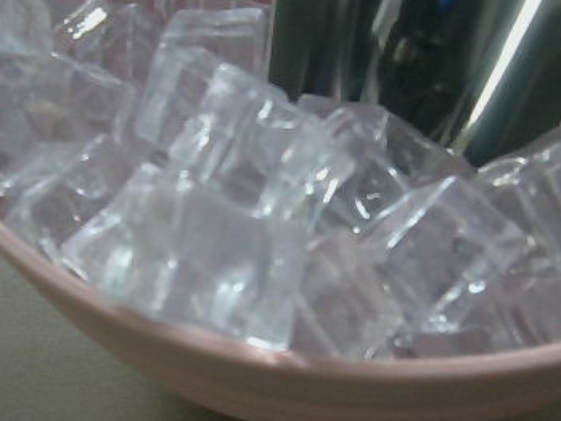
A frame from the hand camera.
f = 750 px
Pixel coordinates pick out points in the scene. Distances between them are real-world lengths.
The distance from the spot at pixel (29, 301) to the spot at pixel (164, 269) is 13.0cm.
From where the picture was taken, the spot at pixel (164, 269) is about 12.1cm away.
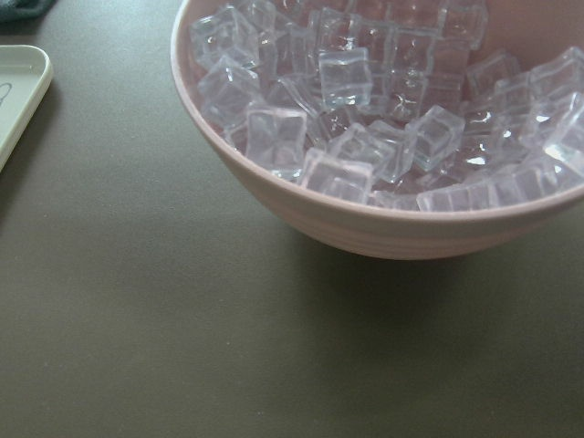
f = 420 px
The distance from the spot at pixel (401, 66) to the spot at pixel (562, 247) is 12.8cm.
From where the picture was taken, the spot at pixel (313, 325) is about 21.0cm away.
